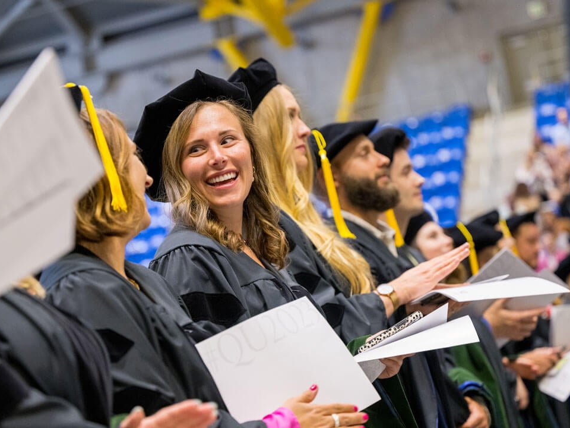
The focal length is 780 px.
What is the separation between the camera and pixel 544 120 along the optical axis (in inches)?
603

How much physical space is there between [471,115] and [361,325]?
15671mm

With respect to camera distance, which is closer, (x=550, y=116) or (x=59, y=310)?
(x=59, y=310)

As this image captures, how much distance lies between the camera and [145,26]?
19.2 metres

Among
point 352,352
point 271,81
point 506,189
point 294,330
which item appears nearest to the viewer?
point 294,330

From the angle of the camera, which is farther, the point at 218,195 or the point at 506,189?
the point at 506,189

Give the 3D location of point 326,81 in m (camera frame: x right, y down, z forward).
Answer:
(1.01, -3.19, 18.75)

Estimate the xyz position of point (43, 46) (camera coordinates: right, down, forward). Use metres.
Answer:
(-5.90, -4.08, 18.97)

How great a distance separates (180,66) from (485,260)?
15440 millimetres

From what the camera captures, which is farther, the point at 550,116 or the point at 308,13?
the point at 308,13

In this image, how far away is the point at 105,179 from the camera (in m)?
1.96

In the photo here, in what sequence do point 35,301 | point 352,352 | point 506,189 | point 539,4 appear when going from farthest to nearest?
point 539,4 → point 506,189 → point 352,352 → point 35,301

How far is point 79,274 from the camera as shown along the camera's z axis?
5.98ft

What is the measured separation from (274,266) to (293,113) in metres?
0.98

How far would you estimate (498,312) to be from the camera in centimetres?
388

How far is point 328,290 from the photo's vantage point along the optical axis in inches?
113

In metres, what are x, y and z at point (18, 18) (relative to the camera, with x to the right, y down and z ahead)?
(-6.19, -4.53, 18.05)

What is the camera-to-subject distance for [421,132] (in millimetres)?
16569

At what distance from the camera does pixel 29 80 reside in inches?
41.7

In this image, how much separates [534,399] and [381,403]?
2.03 m

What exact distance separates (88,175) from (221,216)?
1541 millimetres

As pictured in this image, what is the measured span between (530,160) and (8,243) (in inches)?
483

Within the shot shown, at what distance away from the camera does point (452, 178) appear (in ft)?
47.4
